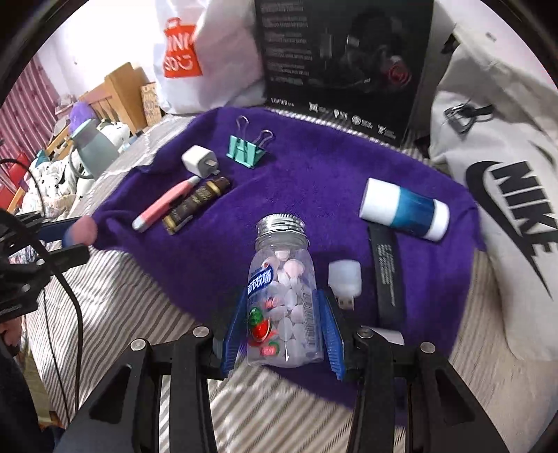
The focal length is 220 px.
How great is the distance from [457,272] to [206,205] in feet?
0.770

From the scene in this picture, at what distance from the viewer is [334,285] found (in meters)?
0.141

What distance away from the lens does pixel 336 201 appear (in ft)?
0.636

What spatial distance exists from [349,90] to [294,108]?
0.096 metres

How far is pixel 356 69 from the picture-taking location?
0.591 feet

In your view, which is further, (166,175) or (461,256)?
(166,175)

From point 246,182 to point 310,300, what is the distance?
154mm

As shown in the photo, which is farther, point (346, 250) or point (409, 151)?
point (409, 151)

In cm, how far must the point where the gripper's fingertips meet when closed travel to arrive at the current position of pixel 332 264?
4.0

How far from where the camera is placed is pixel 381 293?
14.0 cm

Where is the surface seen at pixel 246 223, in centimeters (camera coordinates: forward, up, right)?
(19.0, 1.2, -3.3)

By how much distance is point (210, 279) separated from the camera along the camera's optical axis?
16.8 centimetres

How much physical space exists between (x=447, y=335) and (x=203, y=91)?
0.398 meters

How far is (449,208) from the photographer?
0.158 metres

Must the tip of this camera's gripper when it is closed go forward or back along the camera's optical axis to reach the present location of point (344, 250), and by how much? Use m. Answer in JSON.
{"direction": "forward", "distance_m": 0.041}

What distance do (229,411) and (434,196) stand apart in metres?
0.255

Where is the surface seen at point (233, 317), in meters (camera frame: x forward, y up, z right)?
(0.088, -0.035, -0.022)

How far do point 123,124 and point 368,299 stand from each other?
118.5 cm

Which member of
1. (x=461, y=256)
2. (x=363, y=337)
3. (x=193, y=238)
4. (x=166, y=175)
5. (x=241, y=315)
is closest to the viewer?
(x=363, y=337)

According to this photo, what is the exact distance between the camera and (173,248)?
185 mm

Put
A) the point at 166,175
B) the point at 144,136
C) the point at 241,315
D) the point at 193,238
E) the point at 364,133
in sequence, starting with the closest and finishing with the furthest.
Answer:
the point at 241,315
the point at 193,238
the point at 166,175
the point at 364,133
the point at 144,136

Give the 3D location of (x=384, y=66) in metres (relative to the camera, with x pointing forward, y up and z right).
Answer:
(0.157, 0.185, 0.109)

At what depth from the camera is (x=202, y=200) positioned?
0.198 meters

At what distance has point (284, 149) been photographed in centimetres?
23.2

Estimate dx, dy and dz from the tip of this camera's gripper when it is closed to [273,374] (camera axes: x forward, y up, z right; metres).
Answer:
(0.003, -0.063, -0.009)

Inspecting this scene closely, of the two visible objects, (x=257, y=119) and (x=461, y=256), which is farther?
(x=257, y=119)

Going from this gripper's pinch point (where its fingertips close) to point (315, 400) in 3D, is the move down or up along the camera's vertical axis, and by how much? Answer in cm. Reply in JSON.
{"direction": "down", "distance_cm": 8.0}
